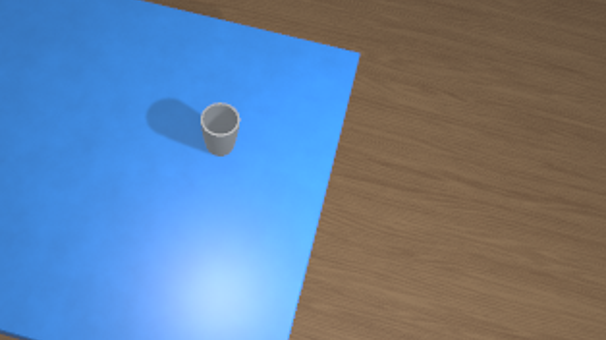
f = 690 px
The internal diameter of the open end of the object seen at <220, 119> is 2.2 in.
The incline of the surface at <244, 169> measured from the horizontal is 0°.
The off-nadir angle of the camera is 29°.
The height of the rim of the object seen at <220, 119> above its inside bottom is 3.1 in.
